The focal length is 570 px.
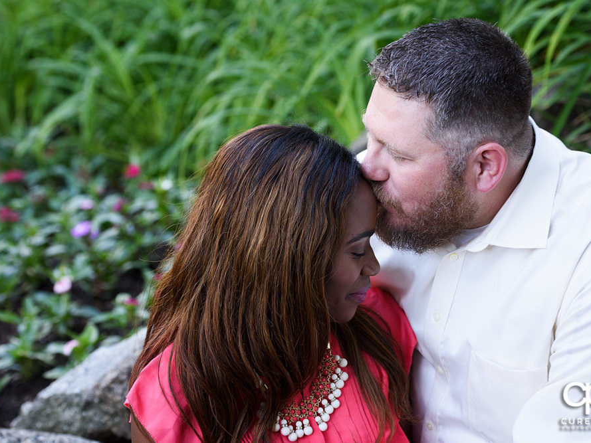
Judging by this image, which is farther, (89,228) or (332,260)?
(89,228)

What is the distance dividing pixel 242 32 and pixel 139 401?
3.09 m

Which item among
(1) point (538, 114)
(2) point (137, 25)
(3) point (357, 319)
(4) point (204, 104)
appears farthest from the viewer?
(2) point (137, 25)

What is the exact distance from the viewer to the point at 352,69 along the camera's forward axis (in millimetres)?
2925

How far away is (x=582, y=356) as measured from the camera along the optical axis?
4.53ft

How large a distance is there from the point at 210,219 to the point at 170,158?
2.28m

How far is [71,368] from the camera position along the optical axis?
229cm

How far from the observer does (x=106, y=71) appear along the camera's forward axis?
413 centimetres

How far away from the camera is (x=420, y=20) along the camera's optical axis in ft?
9.76

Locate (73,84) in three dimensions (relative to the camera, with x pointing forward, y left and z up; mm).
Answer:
(4402, 1713, 1056)

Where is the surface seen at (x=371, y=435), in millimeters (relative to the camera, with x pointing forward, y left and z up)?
(1522, -202, -570)

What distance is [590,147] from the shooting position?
2.56 m

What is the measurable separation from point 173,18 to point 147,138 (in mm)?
1106

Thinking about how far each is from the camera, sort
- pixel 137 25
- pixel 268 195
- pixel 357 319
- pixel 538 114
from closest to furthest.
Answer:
pixel 268 195 < pixel 357 319 < pixel 538 114 < pixel 137 25

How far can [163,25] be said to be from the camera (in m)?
4.34

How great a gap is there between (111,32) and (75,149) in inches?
45.3

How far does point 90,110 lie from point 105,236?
1368mm

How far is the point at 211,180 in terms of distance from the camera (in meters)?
1.52

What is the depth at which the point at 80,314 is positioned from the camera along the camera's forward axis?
8.77 ft

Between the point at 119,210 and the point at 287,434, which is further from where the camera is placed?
the point at 119,210

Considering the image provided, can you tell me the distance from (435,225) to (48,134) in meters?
3.55

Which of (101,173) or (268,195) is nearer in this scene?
(268,195)

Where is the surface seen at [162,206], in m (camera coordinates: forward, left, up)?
(2.95, 0.69, 0.08)
